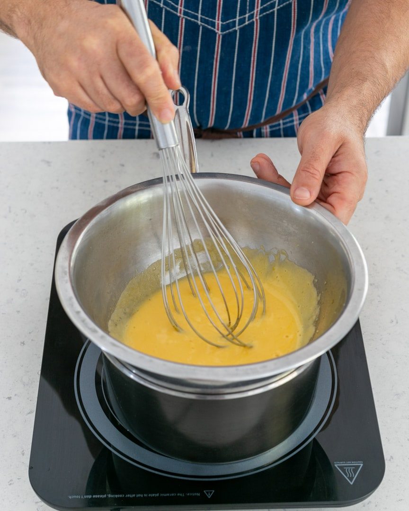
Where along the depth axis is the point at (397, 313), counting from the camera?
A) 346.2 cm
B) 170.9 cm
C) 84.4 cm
C) 84.4 cm
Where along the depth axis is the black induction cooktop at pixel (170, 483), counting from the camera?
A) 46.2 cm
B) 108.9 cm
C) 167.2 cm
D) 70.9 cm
D) 70.9 cm
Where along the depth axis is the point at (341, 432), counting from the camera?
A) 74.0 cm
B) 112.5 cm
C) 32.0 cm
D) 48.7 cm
A) 74.0 cm
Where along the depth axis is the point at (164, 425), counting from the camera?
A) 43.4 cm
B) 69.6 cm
B) 69.6 cm
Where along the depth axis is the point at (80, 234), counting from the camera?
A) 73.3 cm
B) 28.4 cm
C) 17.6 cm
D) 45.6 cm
A) 73.3 cm
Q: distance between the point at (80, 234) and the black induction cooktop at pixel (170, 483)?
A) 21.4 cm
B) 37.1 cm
A) 21.4 cm
